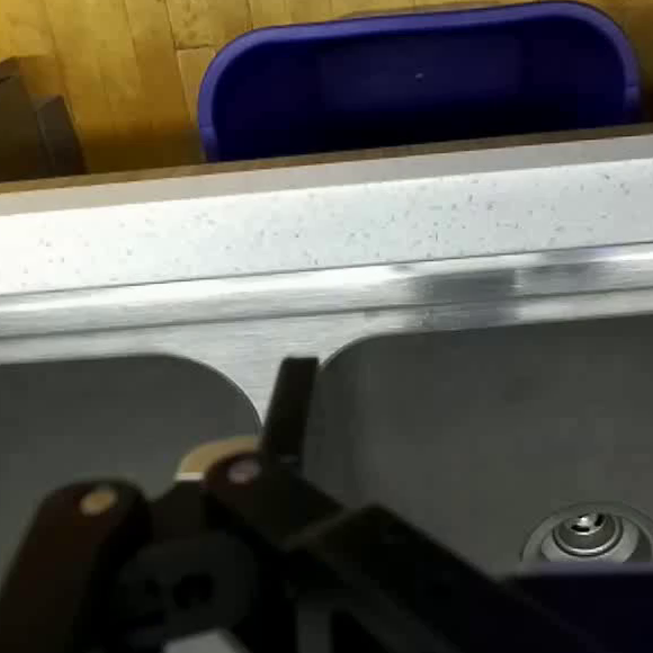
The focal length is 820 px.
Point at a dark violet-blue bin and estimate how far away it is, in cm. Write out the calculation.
Position in the image: (401, 21)
Endpoints: (197, 98), (635, 57)
Apparent size = √((635 - 197)² + (98 - 57)²) = 440 px
Real size ≈ 37.8 cm
Distance = focal length × real size / apparent size = 820 × 37.8 / 440 = 70.4 cm
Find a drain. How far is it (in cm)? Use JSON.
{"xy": [590, 533], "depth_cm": 62.6}
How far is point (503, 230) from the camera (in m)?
0.382
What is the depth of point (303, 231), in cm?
38.5
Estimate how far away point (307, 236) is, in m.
0.387
